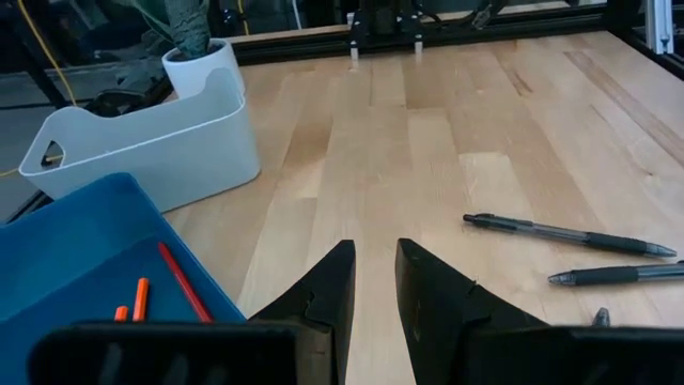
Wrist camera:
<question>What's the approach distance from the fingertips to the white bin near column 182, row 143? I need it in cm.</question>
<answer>About 21 cm</answer>
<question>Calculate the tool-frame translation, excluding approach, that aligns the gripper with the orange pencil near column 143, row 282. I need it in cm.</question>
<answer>Left by 17 cm, down by 10 cm</answer>
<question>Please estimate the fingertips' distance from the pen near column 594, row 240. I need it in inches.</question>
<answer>About 9 in</answer>
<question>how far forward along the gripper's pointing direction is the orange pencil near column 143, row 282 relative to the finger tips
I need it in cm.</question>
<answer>About 13 cm</answer>
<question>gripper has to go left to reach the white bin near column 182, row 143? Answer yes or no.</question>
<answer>Yes</answer>
